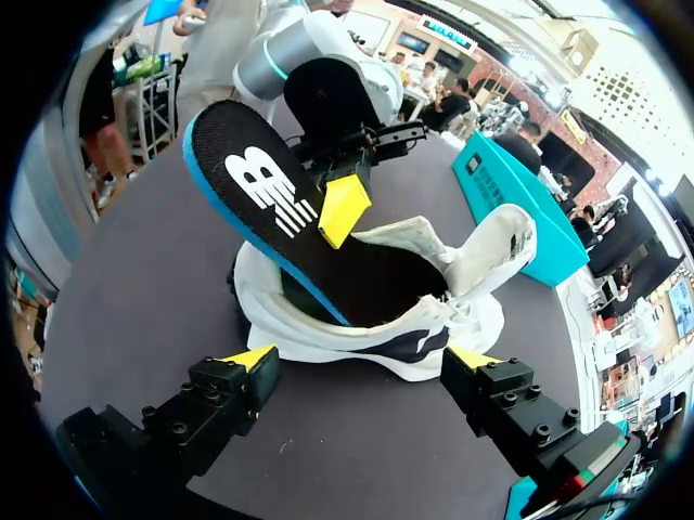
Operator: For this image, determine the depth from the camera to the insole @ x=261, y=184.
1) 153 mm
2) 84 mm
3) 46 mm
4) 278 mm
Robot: 2) 84 mm
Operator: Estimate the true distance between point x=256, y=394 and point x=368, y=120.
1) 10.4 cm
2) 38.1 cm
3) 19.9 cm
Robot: 3) 19.9 cm
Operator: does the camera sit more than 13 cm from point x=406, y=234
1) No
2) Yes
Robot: 2) Yes
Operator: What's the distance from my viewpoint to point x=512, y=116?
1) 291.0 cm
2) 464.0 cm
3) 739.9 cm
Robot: 1) 291.0 cm
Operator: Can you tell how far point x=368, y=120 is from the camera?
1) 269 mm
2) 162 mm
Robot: 2) 162 mm
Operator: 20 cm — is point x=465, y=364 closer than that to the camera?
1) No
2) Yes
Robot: 2) Yes
